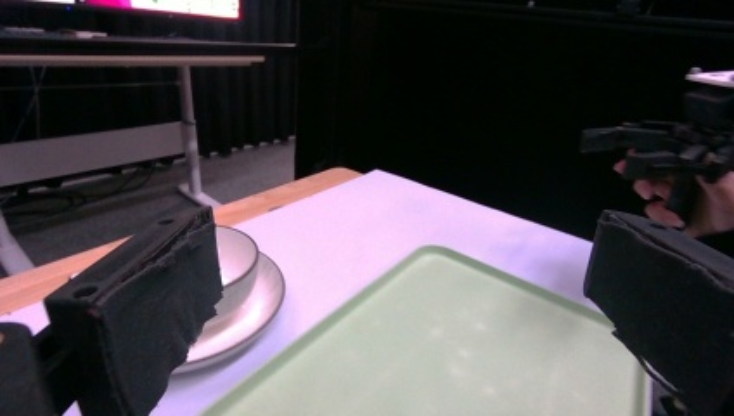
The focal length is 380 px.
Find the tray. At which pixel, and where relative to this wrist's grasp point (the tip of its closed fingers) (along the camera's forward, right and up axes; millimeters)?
(450, 338), offset (256, 73, -121)

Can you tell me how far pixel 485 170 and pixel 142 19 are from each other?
1.601 metres

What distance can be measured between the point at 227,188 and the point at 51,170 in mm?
748

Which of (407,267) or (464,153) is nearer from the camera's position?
(407,267)

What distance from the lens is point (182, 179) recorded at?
2088 millimetres

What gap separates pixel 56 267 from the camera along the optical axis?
440 mm

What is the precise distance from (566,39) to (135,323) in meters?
1.293

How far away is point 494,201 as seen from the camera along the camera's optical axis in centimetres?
134.0

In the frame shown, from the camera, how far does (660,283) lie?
0.243 feet

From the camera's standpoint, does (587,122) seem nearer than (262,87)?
Yes

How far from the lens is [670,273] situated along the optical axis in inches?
2.83

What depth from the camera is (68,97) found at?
166.7cm

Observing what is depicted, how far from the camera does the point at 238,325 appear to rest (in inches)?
13.52

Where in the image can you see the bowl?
(234, 255)

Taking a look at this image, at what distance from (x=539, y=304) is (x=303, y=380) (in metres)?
0.284

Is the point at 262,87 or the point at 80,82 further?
the point at 262,87

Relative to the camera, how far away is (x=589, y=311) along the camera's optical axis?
0.420 m

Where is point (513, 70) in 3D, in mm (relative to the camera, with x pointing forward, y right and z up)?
(1198, 468, 442)

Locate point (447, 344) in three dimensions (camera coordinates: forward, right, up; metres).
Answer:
(0.363, 0.078, -0.131)
